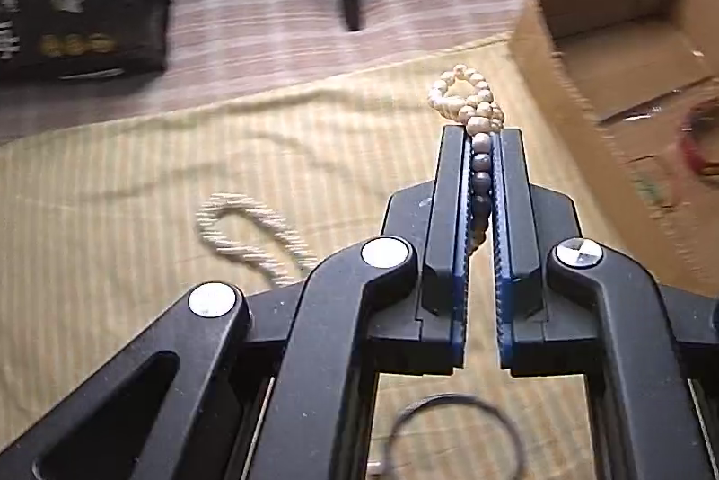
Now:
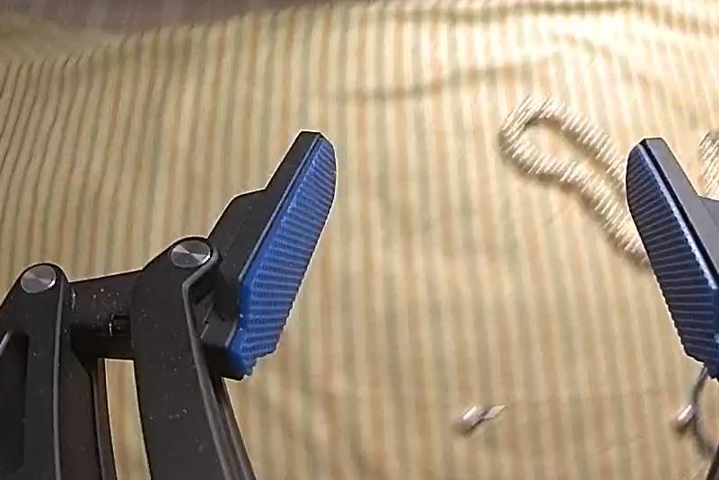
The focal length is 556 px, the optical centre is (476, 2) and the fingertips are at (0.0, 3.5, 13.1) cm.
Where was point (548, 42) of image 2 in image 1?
[242, 140]
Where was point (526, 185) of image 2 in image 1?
[219, 264]
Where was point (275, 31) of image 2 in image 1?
[38, 149]
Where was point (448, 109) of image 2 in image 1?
[158, 204]
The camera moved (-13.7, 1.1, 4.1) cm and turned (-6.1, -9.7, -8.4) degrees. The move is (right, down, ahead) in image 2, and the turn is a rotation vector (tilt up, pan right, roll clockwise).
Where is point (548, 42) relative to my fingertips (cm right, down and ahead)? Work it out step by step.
Match in image 1: (242, 140)
Lens distortion: too large to triangulate
Depth by eye ≈ 30.2 cm
Right of the camera = (x − centre x) × depth ÷ focal length = (548 − 476) × 30.2 ÷ 556 = 3.9 cm
Down from the camera = (y − centre y) × depth ÷ focal length = (42 − 2) × 30.2 ÷ 556 = 2.2 cm
From the fingertips = (right, down, depth) − fingertips = (3.9, 2.2, 30.2) − (0.0, 3.5, 13.1) = (3.9, -1.3, 17.1) cm
Would the fingertips close on that exact spot? no
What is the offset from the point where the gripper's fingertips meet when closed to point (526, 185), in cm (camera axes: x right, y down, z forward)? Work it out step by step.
Match in image 1: (219, 264)
Lens distortion: too large to triangulate
Depth by eye ≈ 25.2 cm
Right of the camera ≈ 2.4 cm
Down from the camera ≈ 8.7 cm
From the fingertips = (right, down, depth) − fingertips = (2.4, 8.7, 25.2) − (0.0, 3.5, 13.1) = (2.4, 5.2, 12.1) cm
Would the fingertips close on that exact spot? no
